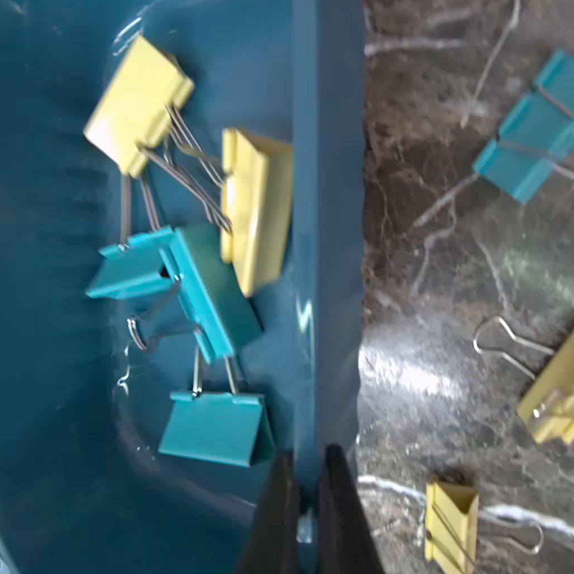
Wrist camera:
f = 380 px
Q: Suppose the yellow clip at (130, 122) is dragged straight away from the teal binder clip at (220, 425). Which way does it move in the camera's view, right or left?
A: Left.
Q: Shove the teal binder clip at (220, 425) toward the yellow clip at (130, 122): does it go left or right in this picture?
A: Left.
